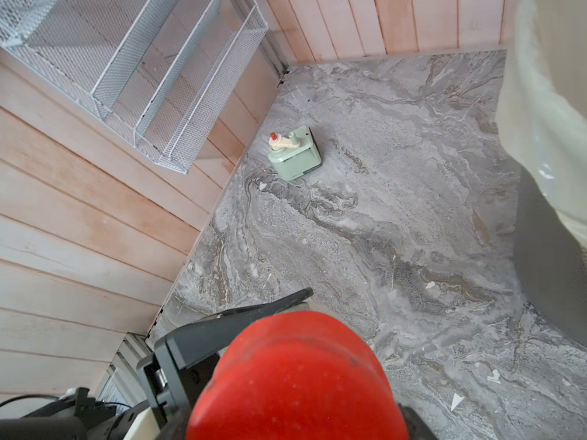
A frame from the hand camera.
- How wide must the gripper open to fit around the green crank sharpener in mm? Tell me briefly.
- I'd say 86 mm.
